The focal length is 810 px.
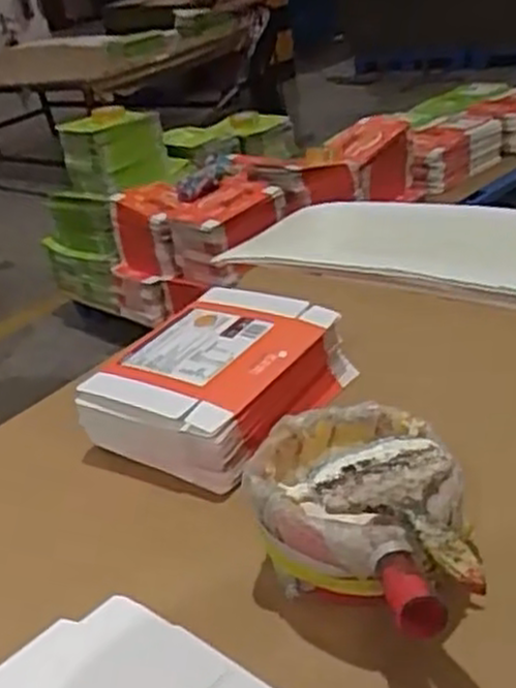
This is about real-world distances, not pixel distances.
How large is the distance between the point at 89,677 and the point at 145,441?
1.075 feet

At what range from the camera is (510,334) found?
4.189 ft

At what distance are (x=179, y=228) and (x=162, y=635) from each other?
2.13m

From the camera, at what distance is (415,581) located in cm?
60.8

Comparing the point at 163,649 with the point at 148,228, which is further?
the point at 148,228

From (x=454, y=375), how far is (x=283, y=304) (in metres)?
0.38

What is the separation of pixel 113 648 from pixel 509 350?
2.657ft

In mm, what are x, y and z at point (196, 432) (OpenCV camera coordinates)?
(-71, 103, 934)

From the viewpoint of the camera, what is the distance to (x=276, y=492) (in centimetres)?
74.7

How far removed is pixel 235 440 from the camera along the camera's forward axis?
94.4cm

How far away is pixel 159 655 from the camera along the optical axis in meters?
0.72

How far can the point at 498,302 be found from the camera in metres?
1.28

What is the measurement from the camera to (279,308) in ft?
3.79

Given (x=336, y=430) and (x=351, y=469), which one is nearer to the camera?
(x=351, y=469)

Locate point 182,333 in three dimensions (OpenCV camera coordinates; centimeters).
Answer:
(-10.7, -1.5, 113.8)

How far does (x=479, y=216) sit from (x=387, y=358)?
316mm

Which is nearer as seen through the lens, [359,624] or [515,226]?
[359,624]

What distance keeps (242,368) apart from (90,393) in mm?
196

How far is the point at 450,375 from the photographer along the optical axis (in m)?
1.38

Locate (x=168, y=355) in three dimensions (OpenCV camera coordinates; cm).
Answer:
(-12.0, 1.6, 107.6)

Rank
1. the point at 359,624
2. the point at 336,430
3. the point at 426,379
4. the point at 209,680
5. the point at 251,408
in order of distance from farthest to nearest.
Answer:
1. the point at 426,379
2. the point at 251,408
3. the point at 336,430
4. the point at 359,624
5. the point at 209,680

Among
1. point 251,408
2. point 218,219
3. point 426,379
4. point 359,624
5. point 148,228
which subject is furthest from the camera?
point 148,228

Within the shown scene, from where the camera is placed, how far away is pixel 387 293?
4.593 feet
